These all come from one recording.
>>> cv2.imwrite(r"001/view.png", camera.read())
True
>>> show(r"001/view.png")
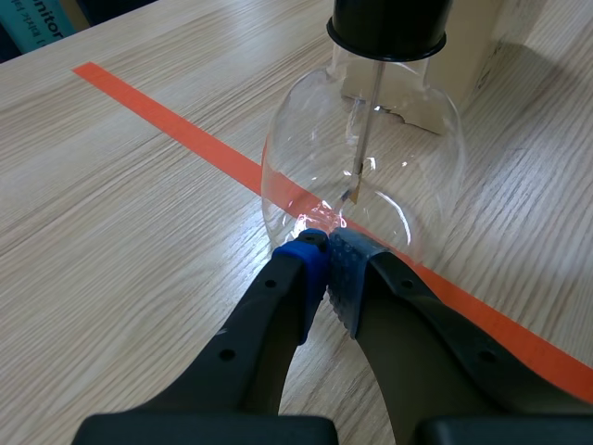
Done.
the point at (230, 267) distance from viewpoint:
20.1 cm.
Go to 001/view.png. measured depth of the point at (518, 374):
7.1 cm.
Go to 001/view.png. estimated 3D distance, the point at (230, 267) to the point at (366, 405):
9.8 cm.
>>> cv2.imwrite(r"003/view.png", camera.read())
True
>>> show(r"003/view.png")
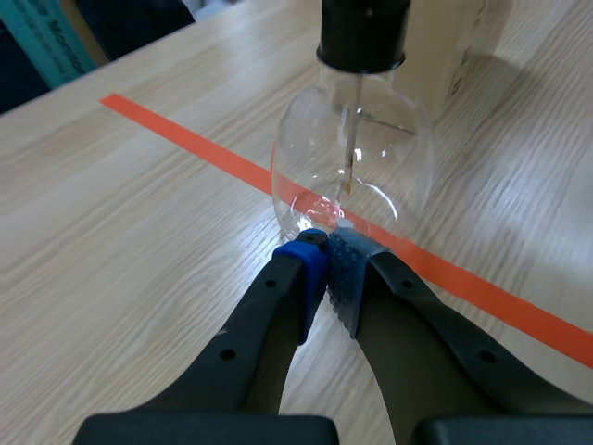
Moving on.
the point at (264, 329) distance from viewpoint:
7.9 cm.
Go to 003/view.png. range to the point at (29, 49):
41.4 cm.
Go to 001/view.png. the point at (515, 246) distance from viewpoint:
20.8 cm.
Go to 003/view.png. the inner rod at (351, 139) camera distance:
17.5 cm.
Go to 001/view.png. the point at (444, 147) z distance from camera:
25.8 cm.
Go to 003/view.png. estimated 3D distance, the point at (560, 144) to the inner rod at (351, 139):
22.0 cm.
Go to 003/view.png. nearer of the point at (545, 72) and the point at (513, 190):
The point at (513, 190).
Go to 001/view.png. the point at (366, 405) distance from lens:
15.9 cm.
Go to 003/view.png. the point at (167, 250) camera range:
24.5 cm.
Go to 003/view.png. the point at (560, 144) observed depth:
29.1 cm.
